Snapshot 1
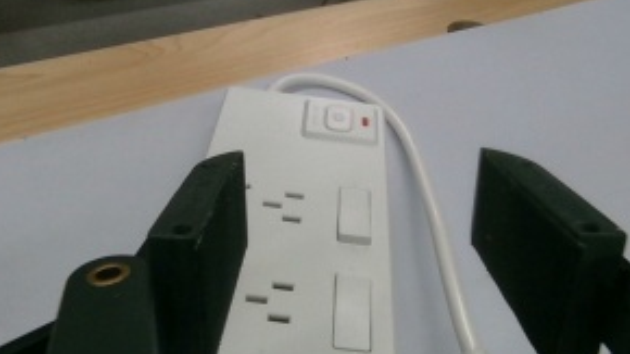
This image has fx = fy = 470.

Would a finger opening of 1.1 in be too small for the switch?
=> no
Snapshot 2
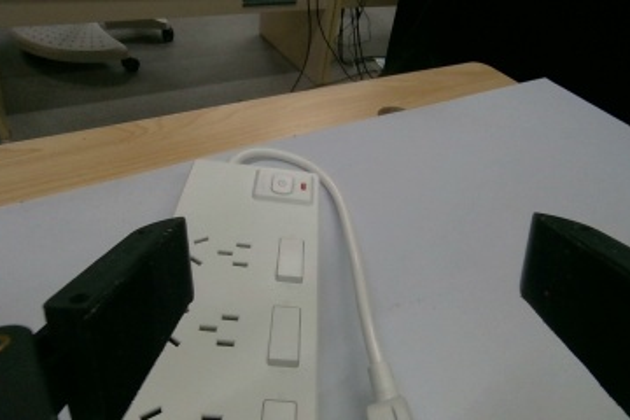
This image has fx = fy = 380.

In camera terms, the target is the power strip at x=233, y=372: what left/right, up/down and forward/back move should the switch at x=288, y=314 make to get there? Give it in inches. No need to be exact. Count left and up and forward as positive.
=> [1, -1, -1]
